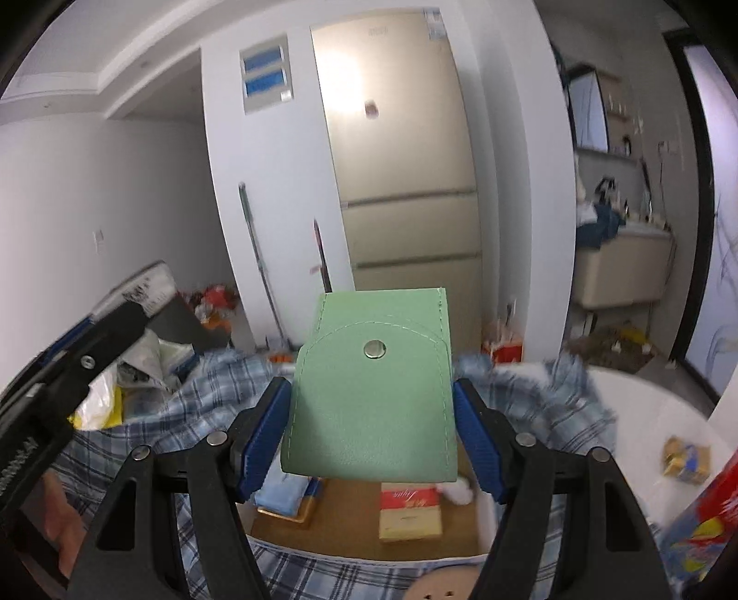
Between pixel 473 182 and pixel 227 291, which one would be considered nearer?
pixel 473 182

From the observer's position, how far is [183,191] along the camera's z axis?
2551 millimetres

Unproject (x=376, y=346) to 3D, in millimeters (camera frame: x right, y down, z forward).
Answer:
(4, 18, 128)

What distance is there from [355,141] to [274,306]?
124.8 cm

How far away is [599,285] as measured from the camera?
1.043m

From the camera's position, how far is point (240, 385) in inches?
17.24

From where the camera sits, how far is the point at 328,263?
1.655m

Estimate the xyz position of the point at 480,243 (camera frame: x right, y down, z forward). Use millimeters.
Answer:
(430, -250, 1008)

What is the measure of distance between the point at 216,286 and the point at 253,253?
1585 mm

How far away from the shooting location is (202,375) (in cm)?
42.6

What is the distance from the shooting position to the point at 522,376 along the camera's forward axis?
379 millimetres

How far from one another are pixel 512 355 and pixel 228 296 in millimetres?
2801

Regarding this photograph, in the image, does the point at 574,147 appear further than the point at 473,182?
Yes

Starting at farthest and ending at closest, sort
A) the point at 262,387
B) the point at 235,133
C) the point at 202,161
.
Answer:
the point at 202,161, the point at 235,133, the point at 262,387

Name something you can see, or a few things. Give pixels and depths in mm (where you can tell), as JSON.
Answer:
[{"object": "light green pouch", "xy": [371, 393], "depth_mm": 115}, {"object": "white round table", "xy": [655, 425]}, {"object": "small packet", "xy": [687, 459]}, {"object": "cardboard box", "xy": [342, 526], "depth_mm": 219}]

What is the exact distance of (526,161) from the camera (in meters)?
0.921

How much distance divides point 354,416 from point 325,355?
32mm

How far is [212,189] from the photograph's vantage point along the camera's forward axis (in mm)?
3001
